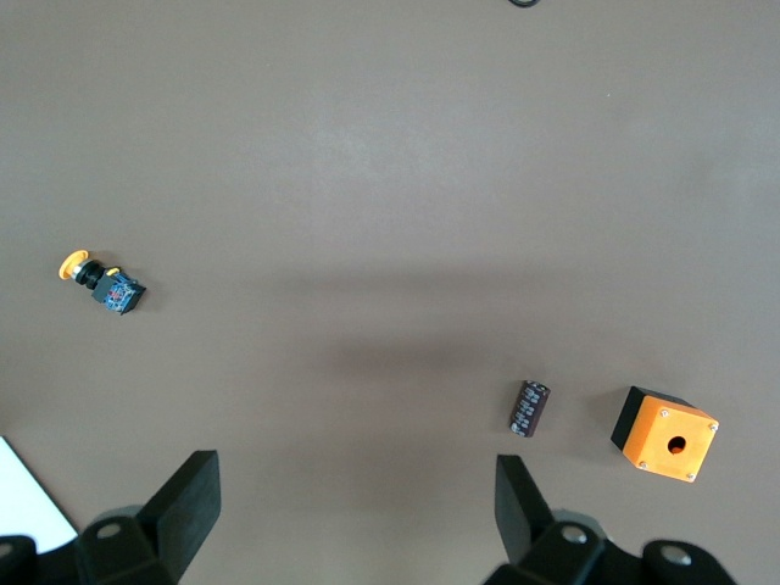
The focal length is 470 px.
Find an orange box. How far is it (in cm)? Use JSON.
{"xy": [664, 436], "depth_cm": 52.0}
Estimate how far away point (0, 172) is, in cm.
52.3
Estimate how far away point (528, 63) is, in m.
0.506
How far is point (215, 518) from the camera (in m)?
0.149
